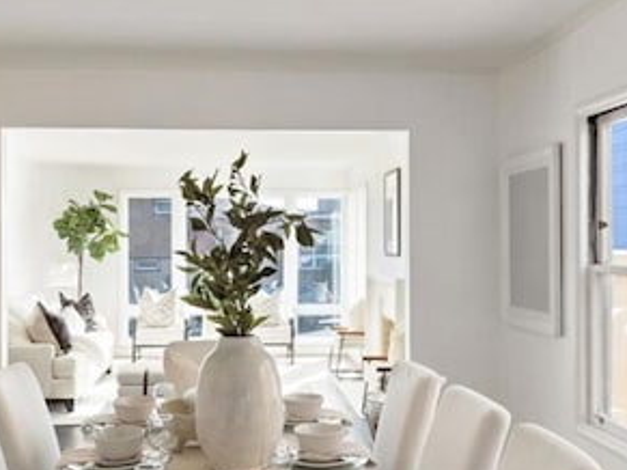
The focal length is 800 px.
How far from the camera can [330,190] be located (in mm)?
10513

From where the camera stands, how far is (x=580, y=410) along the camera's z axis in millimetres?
3559

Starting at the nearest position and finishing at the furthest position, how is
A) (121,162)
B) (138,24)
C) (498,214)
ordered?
1. (138,24)
2. (498,214)
3. (121,162)

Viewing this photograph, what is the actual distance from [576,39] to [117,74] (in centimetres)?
235

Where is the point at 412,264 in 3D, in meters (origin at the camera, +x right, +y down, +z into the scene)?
(0.56, 0.17, 4.52)

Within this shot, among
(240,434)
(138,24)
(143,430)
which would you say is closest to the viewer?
(240,434)

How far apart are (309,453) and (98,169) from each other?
27.7ft

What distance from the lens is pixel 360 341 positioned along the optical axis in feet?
29.1

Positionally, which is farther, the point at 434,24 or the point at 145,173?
the point at 145,173

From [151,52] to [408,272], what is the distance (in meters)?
1.85

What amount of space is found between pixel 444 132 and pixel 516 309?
106 cm

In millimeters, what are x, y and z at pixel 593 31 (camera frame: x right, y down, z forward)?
(1199, -872, 3479)

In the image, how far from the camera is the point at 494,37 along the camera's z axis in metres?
3.88

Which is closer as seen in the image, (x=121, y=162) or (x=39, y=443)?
(x=39, y=443)

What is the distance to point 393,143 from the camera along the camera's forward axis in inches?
271

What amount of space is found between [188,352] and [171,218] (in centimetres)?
696

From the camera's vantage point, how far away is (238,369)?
217 cm

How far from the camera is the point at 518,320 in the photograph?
4.25m

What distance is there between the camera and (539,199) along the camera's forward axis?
402 centimetres

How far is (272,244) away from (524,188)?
233 centimetres

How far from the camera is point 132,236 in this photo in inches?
407

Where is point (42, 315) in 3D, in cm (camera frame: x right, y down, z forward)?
(-236, 70, 682)
